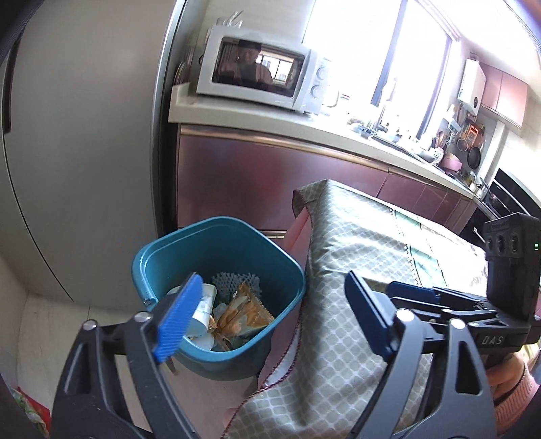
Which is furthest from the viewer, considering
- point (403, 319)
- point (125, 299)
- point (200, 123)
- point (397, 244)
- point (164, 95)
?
point (125, 299)

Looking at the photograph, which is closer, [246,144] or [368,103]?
[246,144]

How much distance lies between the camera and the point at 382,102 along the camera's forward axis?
3.302ft

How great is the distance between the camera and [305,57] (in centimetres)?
52.0

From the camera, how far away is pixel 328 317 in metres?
0.175

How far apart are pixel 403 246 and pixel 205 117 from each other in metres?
0.483

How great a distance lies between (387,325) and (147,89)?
43.4cm

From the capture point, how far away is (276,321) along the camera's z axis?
0.208 meters

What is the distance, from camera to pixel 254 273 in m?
0.342

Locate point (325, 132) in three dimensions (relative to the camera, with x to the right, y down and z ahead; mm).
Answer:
(143, -235, 524)

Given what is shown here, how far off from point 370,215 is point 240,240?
24.1cm

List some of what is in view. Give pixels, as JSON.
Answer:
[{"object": "window", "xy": [382, 57]}]

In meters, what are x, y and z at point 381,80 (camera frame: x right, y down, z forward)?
(0.761, -0.959, 1.070)

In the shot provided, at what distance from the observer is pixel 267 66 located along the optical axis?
0.530 m

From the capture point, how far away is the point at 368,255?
26.7 centimetres

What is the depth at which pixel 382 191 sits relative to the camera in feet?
2.425

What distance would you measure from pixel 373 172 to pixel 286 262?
1.780 feet

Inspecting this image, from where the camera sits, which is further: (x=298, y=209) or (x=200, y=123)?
(x=298, y=209)
